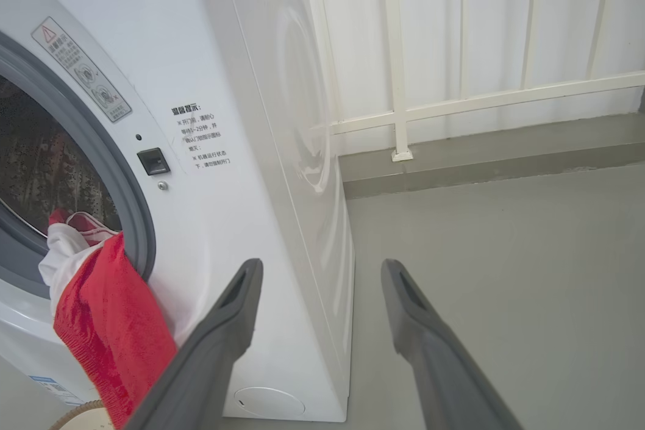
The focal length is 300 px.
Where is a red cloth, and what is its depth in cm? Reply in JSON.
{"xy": [110, 327], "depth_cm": 32.5}
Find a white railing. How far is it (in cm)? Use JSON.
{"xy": [506, 99], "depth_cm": 87.1}
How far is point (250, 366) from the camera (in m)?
0.363
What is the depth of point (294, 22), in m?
0.365
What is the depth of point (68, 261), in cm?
38.2
